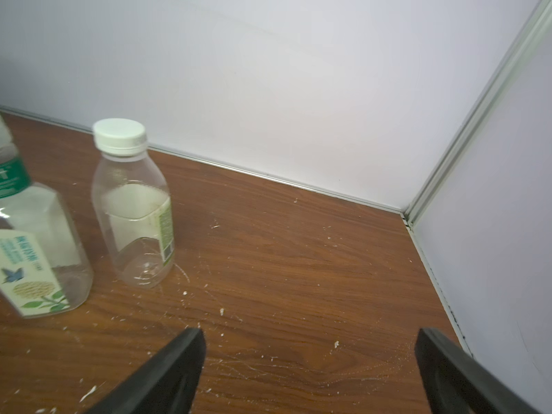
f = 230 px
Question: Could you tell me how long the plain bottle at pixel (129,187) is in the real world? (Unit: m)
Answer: 0.202 m

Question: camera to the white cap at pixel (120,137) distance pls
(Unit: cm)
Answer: 21.7 cm

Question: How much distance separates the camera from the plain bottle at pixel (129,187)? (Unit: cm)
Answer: 23.8 cm

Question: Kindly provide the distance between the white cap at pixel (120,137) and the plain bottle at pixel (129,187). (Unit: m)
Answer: 0.048 m

